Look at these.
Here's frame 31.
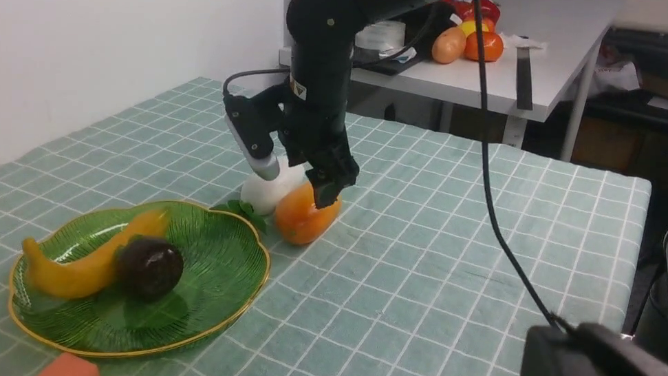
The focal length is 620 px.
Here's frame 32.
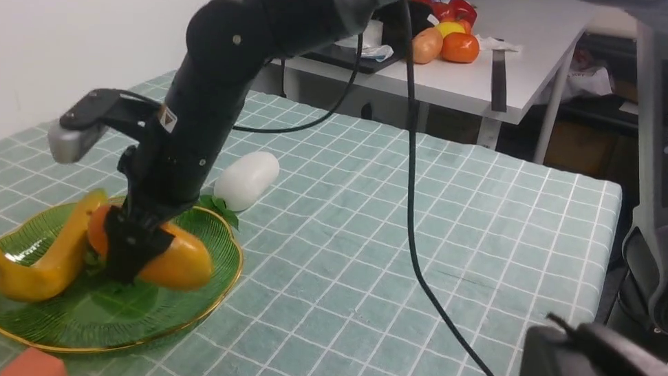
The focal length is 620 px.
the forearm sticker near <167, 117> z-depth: 48 centimeters.
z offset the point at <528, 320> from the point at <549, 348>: 54 centimeters.
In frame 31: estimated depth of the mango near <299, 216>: 70 centimeters.
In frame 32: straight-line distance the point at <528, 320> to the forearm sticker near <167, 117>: 41 centimeters.
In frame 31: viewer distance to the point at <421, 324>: 62 centimeters.
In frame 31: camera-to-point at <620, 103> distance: 225 centimeters.
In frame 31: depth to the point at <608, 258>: 74 centimeters.
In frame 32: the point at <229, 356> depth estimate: 57 centimeters.
